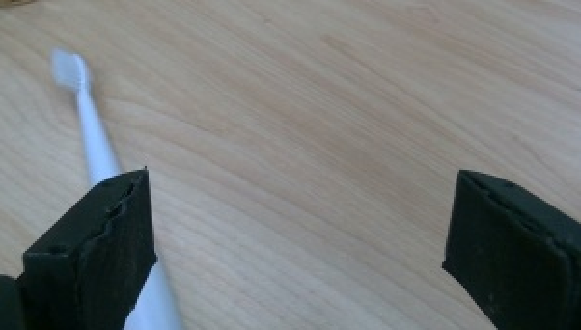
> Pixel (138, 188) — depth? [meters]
0.086 m.
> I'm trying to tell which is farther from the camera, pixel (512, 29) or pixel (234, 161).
Pixel (512, 29).
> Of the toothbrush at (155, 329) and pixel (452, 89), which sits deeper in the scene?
Pixel (452, 89).
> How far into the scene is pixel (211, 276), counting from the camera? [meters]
0.174 m.
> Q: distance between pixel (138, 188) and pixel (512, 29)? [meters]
0.267 m.
